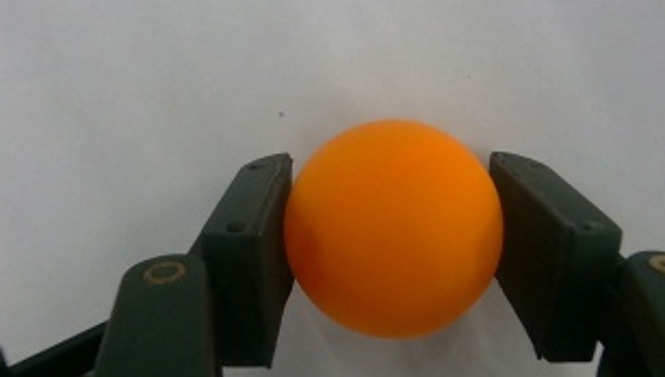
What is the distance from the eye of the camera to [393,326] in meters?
0.078

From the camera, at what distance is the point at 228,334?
0.077 metres

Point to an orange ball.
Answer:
(395, 226)

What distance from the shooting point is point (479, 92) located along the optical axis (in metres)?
0.107

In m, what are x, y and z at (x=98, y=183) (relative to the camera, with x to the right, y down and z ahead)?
(-0.056, -0.001, 0.116)

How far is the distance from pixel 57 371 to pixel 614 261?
8.2cm

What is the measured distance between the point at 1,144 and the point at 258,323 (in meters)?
0.087

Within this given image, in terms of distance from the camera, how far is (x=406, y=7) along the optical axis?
0.355 ft

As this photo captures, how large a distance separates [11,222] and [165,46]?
5.7cm

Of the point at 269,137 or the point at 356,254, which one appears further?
the point at 269,137

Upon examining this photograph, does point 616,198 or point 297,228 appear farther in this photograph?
point 616,198

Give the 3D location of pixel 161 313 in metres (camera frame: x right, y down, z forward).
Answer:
(-0.023, 0.017, 0.063)

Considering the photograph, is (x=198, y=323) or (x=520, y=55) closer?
(x=198, y=323)

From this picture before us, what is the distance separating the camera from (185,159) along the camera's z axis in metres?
0.114

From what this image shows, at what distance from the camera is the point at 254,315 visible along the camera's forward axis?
75 millimetres

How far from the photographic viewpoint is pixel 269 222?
7.8 centimetres

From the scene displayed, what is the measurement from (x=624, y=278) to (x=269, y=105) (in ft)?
0.263

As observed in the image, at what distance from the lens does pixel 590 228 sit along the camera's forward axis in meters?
0.068
